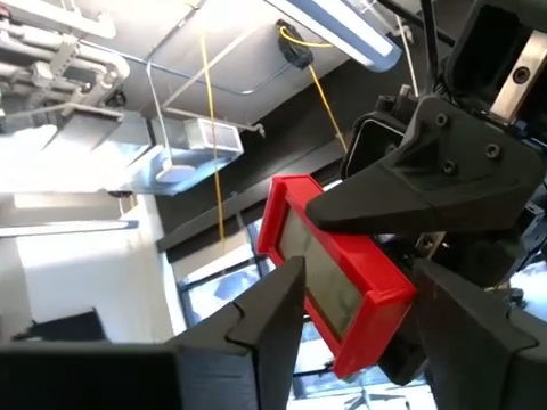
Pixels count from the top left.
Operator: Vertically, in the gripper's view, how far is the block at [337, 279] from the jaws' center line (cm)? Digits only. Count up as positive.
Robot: -0.3
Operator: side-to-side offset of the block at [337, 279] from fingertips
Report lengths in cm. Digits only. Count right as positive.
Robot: -0.6
